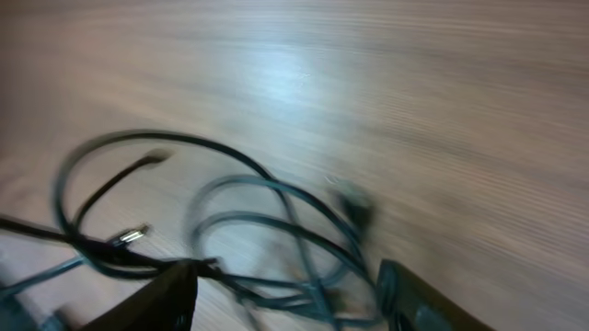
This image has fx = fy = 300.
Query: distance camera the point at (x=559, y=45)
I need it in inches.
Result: I'd say 6.9 in.
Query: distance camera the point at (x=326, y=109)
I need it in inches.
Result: I'd say 9.9 in.
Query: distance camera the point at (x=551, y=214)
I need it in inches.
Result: I'd say 6.9 in.
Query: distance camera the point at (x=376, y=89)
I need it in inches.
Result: I'd say 9.0 in.
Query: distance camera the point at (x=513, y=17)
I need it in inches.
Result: I'd say 7.3 in.
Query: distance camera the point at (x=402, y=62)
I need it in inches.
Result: I'd say 8.6 in.
